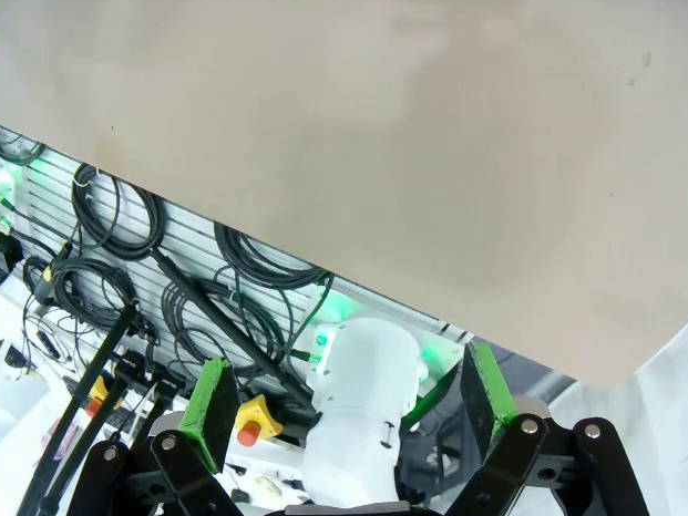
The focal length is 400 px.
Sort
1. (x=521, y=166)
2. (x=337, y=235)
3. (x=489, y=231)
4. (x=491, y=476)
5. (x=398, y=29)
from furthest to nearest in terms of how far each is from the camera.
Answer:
(x=337, y=235) > (x=489, y=231) > (x=521, y=166) > (x=398, y=29) > (x=491, y=476)

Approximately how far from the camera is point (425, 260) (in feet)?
1.089

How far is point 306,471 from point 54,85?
50.5 centimetres

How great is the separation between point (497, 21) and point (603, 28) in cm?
7.5

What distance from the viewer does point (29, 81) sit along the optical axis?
301mm

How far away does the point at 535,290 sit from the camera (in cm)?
32.4

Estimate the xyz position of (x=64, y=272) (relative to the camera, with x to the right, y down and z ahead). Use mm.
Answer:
(-534, 25, 639)

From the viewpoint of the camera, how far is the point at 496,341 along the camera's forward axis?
365mm

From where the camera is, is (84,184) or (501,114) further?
(84,184)

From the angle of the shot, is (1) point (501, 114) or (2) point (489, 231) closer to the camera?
(1) point (501, 114)

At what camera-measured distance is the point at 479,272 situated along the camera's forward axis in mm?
327

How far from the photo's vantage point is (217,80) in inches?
10.91

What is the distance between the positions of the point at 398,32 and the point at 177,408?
80.3 centimetres

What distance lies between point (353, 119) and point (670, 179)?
25.5 cm

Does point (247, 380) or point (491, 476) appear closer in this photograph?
point (491, 476)

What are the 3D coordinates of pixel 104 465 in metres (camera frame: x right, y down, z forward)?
(-0.061, 0.052, 0.079)

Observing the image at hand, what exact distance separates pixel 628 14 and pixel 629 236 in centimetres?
17.7

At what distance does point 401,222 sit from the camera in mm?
316

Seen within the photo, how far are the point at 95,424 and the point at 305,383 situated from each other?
449 millimetres

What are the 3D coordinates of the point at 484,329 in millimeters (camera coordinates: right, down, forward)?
(133, 67, 360)

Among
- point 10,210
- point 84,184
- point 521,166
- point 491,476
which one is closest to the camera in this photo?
point 491,476

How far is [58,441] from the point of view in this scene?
438 mm

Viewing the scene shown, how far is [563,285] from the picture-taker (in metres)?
0.314
